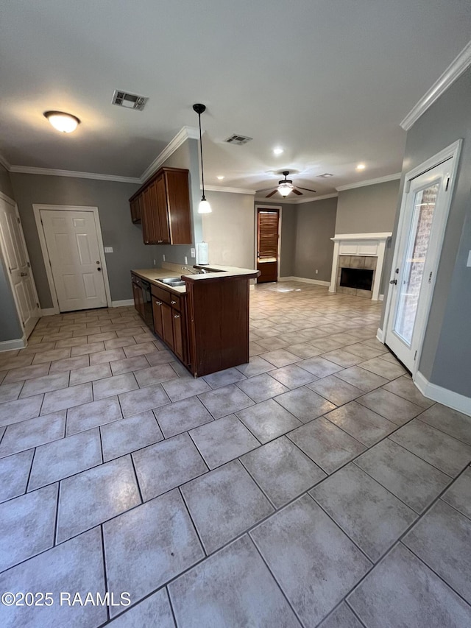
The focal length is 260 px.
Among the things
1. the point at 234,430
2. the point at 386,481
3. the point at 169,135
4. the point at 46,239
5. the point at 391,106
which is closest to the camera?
the point at 386,481

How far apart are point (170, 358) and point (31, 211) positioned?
4070 mm

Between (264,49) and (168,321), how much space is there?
2.54 metres

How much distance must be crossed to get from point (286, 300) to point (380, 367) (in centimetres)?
340

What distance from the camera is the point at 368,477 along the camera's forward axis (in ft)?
5.02

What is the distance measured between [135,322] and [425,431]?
420 cm

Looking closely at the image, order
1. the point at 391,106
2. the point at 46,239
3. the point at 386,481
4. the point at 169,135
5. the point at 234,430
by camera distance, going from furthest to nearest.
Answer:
the point at 46,239
the point at 169,135
the point at 391,106
the point at 234,430
the point at 386,481

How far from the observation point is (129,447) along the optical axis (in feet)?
5.81

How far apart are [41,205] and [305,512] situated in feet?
19.6

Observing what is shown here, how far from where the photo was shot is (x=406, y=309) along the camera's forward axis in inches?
118

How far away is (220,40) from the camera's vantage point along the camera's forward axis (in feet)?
5.94

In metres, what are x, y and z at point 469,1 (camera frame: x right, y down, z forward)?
(1.38, -1.85, 1.52)

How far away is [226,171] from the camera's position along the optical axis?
514 centimetres

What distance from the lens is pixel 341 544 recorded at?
1191 mm

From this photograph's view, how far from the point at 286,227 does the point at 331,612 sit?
28.0ft

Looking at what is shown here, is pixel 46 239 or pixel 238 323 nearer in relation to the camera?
pixel 238 323

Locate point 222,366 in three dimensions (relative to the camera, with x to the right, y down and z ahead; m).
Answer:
(-0.14, 0.57, 2.79)

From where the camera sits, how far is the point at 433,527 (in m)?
1.26

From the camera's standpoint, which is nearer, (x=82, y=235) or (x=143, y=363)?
(x=143, y=363)

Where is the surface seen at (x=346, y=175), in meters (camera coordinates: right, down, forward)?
(2.36, -2.93, 5.43)

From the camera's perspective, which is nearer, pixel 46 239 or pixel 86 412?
pixel 86 412

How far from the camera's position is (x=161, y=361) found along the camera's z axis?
3.04 m

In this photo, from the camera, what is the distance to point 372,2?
1.54m
